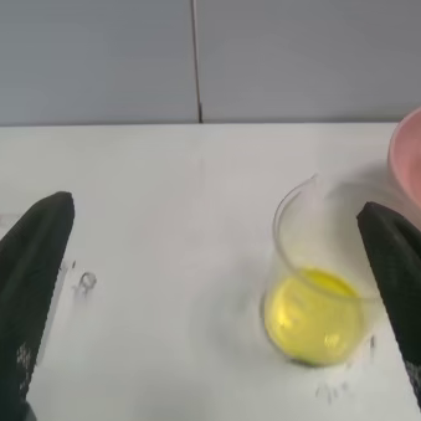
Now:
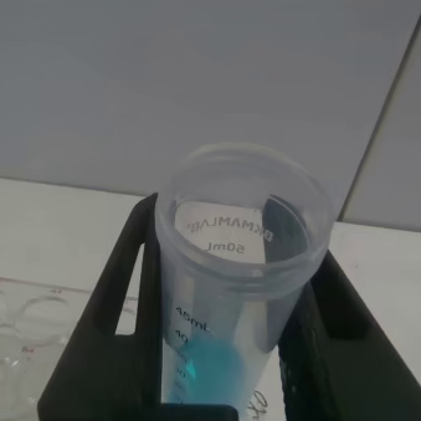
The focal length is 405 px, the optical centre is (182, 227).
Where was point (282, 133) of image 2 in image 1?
[116, 50]
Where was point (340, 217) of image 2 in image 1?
[200, 119]
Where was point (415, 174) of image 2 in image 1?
[246, 69]
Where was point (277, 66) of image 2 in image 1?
out of view
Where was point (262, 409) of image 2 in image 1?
[91, 285]
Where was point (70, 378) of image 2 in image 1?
on the gripper
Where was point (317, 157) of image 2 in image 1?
[155, 67]
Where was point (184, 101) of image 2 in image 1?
[22, 34]
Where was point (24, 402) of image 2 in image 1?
out of view
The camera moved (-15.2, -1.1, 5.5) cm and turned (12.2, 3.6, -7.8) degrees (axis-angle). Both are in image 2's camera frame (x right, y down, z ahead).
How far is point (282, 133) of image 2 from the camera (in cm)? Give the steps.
Same point in image 1: (116, 50)
Lens distortion: small
Without the rotation = (116, 50) rotated by (-12.2, -3.6, 7.8) degrees = (113, 135)
Disparity in x = 113 - 282 = -169 px
Pixels from centre = 113 - 182 = -69 px
Depth = (focal length * move right - pixels from centre * move ahead) / disparity = (405 * (-15.2) - (-69) * 5.5) / (-169) = (-6156 - (-379.5)) / (-169) = -5776.5 / (-169) = 34.2 cm
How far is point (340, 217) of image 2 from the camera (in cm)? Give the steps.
Same point in image 1: (200, 119)
Lens distortion: small
Without the rotation = (200, 119) rotated by (-12.2, -3.6, 7.8) degrees = (183, 209)
Disparity in x = 183 - 340 = -157 px
Pixels from centre = 183 - 182 = 1 px
Depth = (focal length * move right - pixels from centre * move ahead) / disparity = (405 * (-15.2) - 1 * 5.5) / (-157) = (-6156 - 5.5) / (-157) = -6161.5 / (-157) = 39.2 cm
